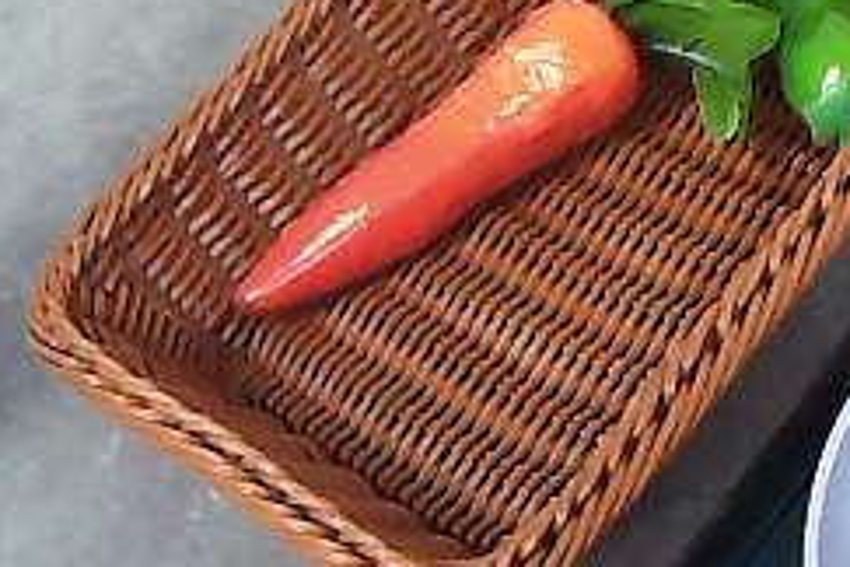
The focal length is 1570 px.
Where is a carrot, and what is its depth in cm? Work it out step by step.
Position in the image: (557, 78)
Endpoints: (295, 307), (618, 28)
Apparent span = sqrt((618 - 295)^2 + (307 - 28)^2) = 427 px
Physical span: about 12.6 cm
Depth = focal length * physical span / apparent span = 1570 * 12.6 / 427 = 46.3 cm
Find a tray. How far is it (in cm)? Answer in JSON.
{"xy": [442, 432], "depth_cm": 45.4}
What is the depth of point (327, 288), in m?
0.475
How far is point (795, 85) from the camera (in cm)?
43.4
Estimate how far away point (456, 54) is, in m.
0.505
